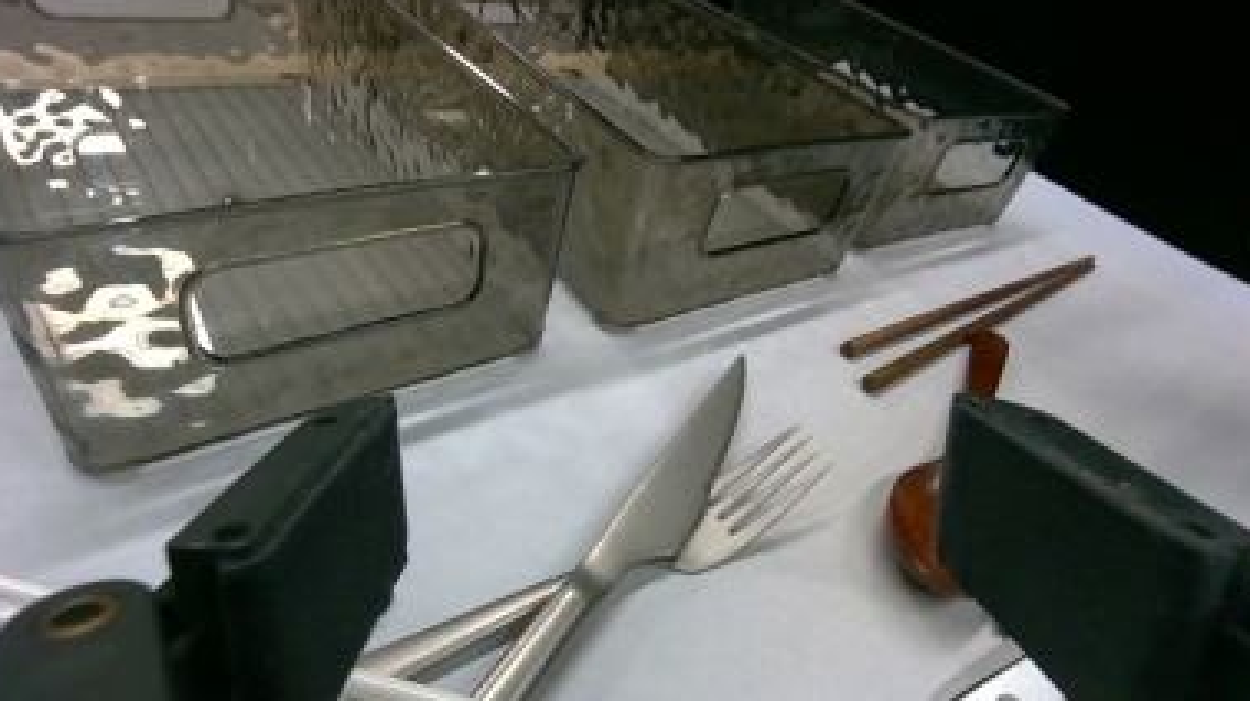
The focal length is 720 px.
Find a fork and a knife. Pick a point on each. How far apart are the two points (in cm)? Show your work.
Fork: at (758, 491), depth ≈ 24.2 cm
Knife: at (646, 534), depth ≈ 20.7 cm
Gap across the image ≈ 4.0 cm
Depth gap = 24.2 - 20.7 = 3.5 cm
Distance = √(gap across the image² + depth gap²) = √(4.0² + 3.5²) = 5.3 cm
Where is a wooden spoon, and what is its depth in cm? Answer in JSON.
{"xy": [920, 481], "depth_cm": 24.2}
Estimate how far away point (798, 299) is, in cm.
34.1
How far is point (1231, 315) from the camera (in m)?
0.442
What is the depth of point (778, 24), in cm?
57.0
